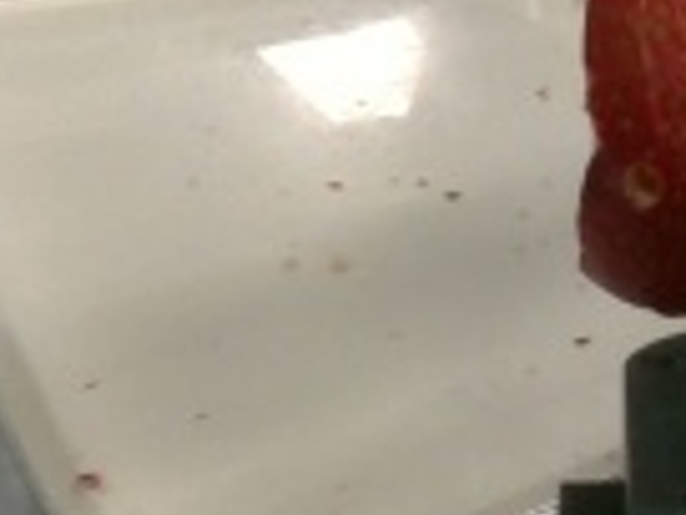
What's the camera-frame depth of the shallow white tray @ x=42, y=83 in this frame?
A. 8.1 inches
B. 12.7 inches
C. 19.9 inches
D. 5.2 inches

A. 8.1 inches

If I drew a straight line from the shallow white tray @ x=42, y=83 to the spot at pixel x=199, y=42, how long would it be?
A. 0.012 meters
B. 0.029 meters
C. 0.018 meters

B. 0.029 meters

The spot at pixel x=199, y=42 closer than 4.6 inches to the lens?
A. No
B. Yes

A. No

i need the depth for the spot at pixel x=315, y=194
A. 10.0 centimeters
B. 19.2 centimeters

B. 19.2 centimeters

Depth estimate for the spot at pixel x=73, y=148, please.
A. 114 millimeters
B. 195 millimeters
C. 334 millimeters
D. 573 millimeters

B. 195 millimeters

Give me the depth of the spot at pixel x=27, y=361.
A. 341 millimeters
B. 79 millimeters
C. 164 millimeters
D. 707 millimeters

C. 164 millimeters

